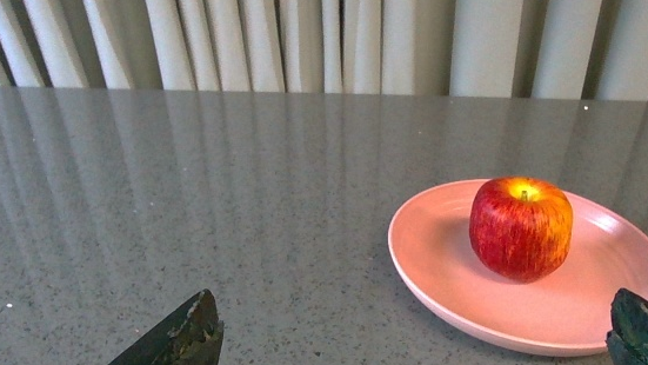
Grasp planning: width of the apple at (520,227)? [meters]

I'd say 0.066 m.

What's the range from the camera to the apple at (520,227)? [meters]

0.302 m or so.

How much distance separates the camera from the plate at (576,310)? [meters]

Somewhere near 0.314 m.

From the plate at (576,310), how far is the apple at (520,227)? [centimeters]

About 7.1 cm, straight-line.

